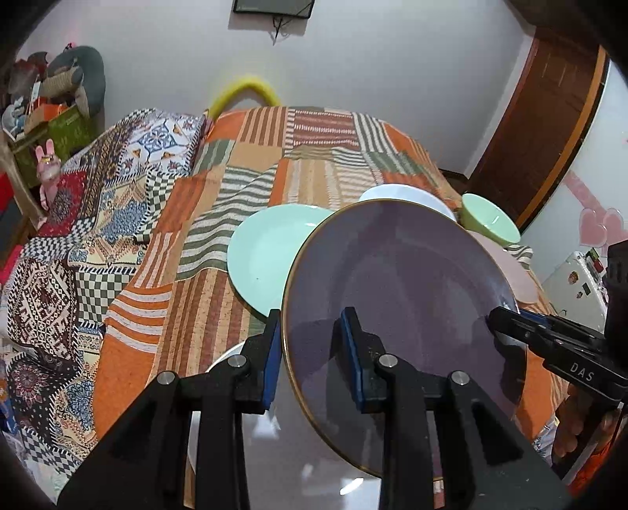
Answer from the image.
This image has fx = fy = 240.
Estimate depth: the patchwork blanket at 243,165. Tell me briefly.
I'd say 474 mm.
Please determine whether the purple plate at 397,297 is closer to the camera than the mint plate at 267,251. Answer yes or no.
Yes.
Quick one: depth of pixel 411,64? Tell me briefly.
It's 1149 mm away.
